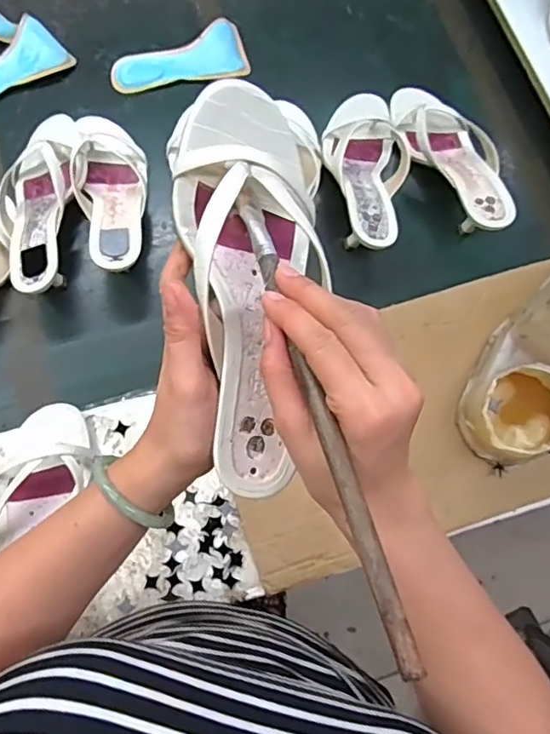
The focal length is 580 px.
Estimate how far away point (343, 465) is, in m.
0.285
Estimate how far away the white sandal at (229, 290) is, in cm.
34.7
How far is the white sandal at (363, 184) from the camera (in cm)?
71.2
